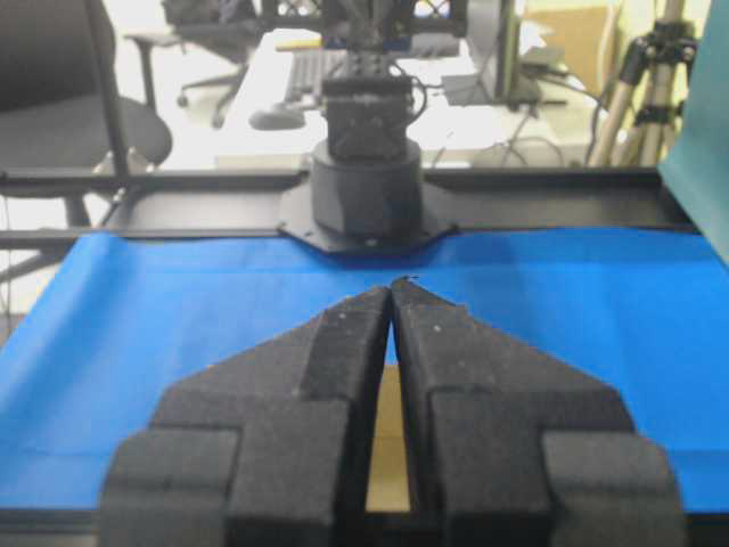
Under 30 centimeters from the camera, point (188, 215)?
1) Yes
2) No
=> 2)
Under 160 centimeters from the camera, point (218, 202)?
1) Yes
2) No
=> 1)
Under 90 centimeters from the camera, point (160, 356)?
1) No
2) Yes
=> 2)
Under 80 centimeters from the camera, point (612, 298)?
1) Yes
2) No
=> 1)
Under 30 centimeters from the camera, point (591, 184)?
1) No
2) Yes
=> 1)
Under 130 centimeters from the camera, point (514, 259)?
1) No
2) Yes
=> 2)
